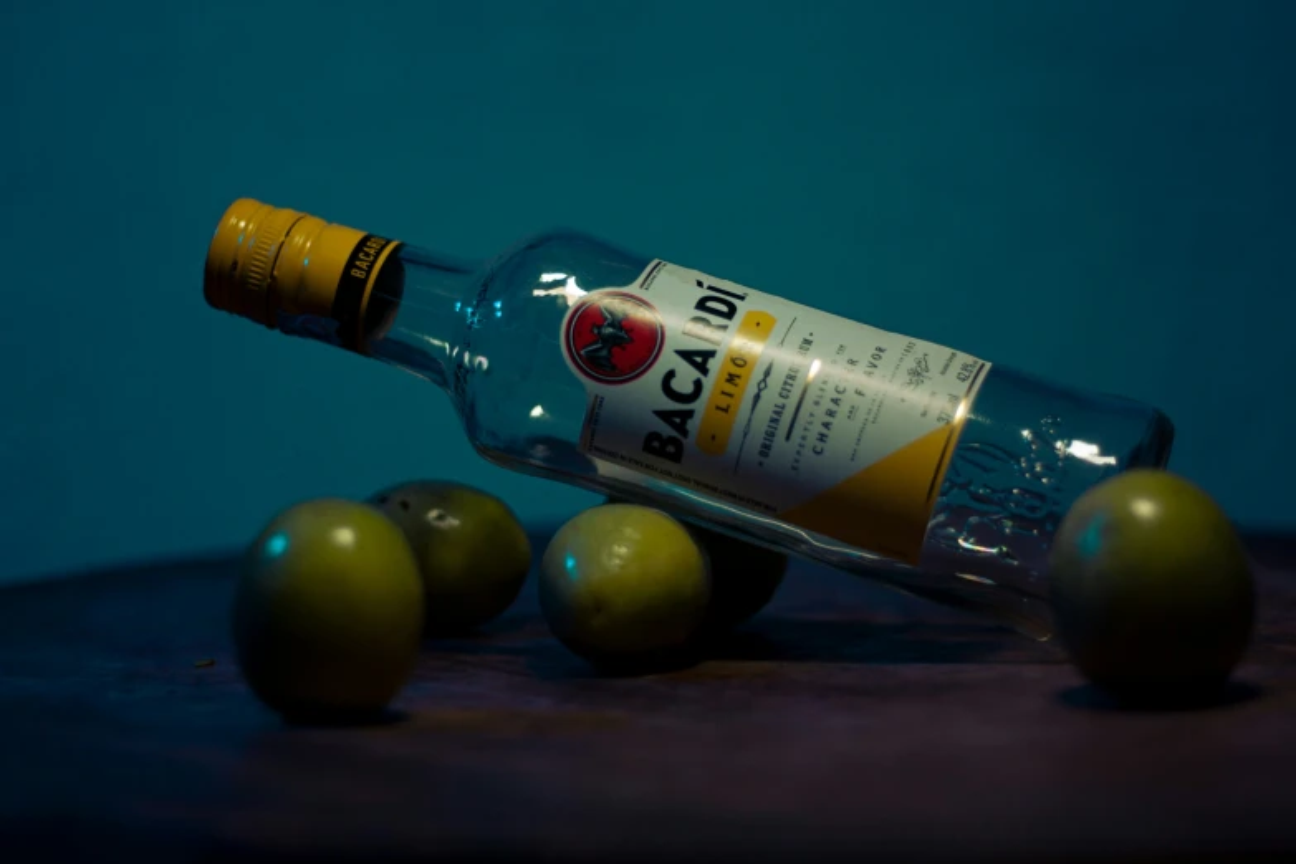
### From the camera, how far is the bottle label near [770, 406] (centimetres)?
Roughly 63.1cm

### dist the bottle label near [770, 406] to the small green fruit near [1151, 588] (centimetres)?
Roughly 14.5cm

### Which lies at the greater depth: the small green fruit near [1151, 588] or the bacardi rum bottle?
The bacardi rum bottle

